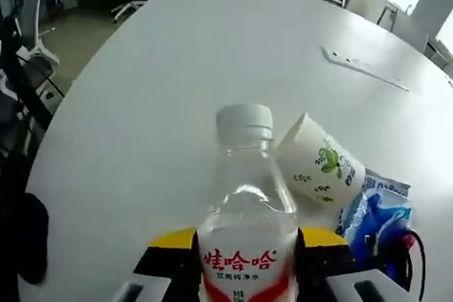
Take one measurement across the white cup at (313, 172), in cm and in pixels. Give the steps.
Physical size: about 5.7 cm
Opposite edges: (296, 192), (339, 144)
Size in the image = sqrt((339 - 296)^2 + (192 - 144)^2) = 64 px
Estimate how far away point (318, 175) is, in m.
0.16
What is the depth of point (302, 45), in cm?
37.8
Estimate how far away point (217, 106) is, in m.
0.24
